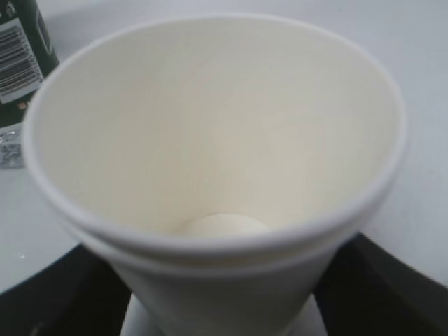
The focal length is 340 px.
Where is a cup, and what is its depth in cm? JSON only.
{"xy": [262, 70], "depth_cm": 10.2}
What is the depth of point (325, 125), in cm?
9.5
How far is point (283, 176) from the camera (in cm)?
12.2
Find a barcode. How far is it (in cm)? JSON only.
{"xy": [21, 73], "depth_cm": 15.6}
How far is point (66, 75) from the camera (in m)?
0.078
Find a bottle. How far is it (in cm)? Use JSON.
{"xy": [29, 59], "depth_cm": 15.7}
